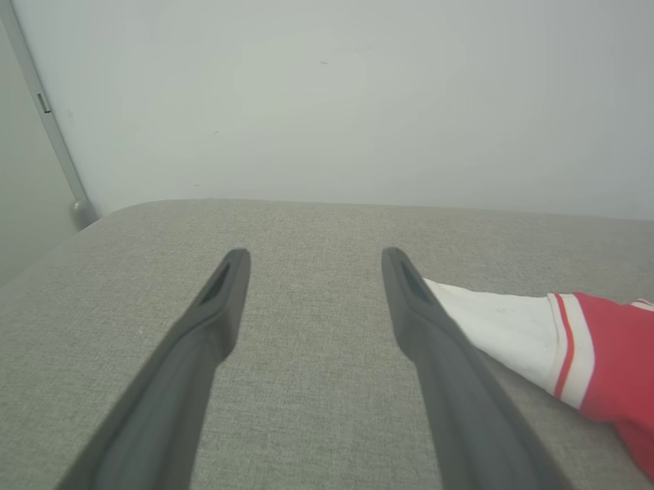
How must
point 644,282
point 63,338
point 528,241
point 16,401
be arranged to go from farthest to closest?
point 528,241
point 644,282
point 63,338
point 16,401

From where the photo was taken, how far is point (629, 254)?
0.326 metres

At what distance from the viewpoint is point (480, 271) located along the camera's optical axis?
0.306 metres

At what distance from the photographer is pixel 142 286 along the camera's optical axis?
0.306 meters

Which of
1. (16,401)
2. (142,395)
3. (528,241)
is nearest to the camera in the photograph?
(142,395)

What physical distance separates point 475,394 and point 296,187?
63.1 centimetres

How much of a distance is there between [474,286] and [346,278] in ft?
0.366

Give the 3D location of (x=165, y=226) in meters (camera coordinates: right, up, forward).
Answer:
(-0.198, 0.023, 0.408)

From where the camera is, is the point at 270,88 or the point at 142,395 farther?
the point at 270,88

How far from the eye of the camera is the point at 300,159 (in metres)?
0.636

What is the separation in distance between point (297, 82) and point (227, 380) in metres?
0.505

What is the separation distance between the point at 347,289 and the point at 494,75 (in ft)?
1.518

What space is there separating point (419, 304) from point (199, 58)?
2.090 ft

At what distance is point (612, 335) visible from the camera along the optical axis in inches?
7.57

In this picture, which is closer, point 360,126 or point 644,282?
point 644,282

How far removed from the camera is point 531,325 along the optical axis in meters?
0.216

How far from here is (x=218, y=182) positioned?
2.258 feet

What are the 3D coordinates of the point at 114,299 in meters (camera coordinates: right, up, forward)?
(-0.188, -0.048, 0.292)

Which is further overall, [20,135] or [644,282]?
[20,135]

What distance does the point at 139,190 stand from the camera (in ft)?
2.377

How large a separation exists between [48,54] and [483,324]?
0.833 meters

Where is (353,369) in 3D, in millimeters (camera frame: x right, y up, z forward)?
(17, -83, 224)

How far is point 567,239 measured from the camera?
0.356 m
